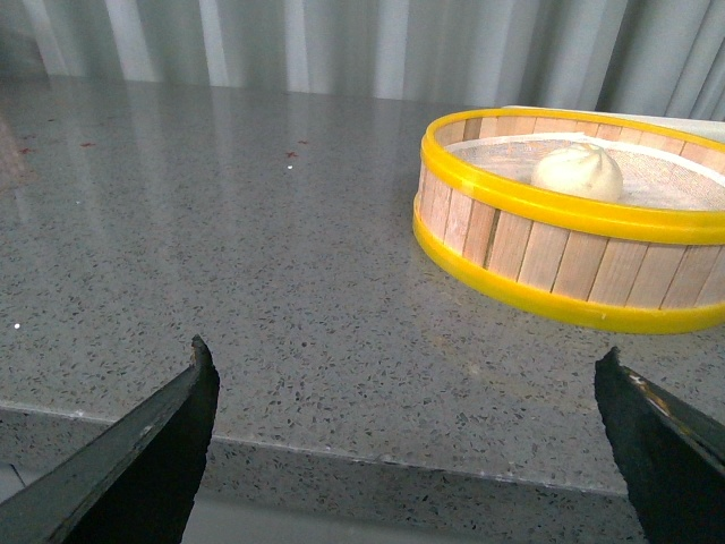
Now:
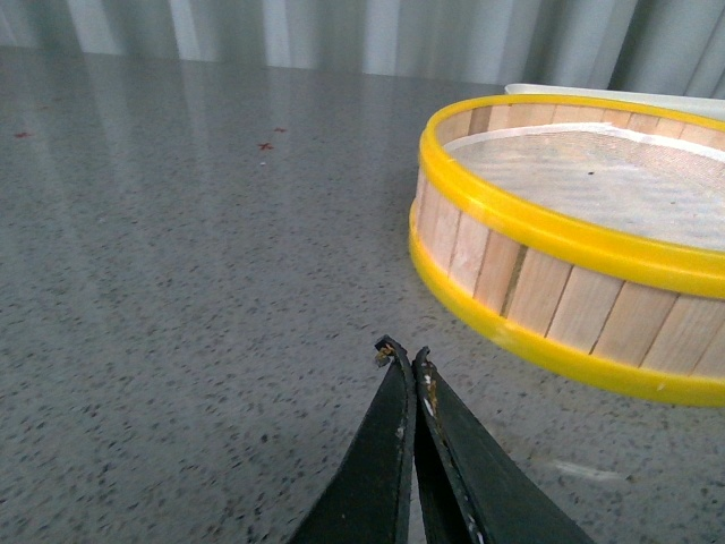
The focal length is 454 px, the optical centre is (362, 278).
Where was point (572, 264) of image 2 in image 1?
[532, 220]
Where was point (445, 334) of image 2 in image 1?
[440, 285]
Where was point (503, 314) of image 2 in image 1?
[485, 266]
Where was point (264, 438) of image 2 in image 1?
[304, 343]
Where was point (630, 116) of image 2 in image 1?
[598, 126]
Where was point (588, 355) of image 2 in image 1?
[549, 293]
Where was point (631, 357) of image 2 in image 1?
[580, 293]
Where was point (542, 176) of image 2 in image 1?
[523, 174]
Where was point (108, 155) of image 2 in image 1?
[159, 160]
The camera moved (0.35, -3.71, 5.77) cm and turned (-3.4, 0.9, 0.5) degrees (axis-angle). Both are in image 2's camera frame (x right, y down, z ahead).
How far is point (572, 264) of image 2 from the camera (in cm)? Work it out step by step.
Same point in image 1: (532, 220)
Lens distortion: small
Without the rotation = (532, 220) rotated by (3.4, -0.9, -0.5) degrees = (525, 191)
Shift in y = 191 - 264 = -73 px
Pixels from centre = 191 - 278 = -87 px
Depth = (focal length · move down - pixels from centre · move ahead) / shift = (454 · (-3.71) - (-87) · 5.77) / (-73) = (-1684.34 - (-501.99)) / (-73) = -1182.35 / (-73) = 16.2 cm
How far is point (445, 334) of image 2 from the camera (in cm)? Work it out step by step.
Same point in image 1: (440, 285)
Lens distortion: small
Without the rotation = (440, 285) rotated by (3.4, -0.9, -0.5) degrees = (433, 257)
Shift in y = 257 - 334 = -77 px
Pixels from centre = 257 - 278 = -21 px
Depth = (focal length · move down - pixels from centre · move ahead) / shift = (454 · (-3.71) - (-21) · 5.77) / (-77) = (-1684.34 - (-121.17)) / (-77) = -1563.17 / (-77) = 20.3 cm
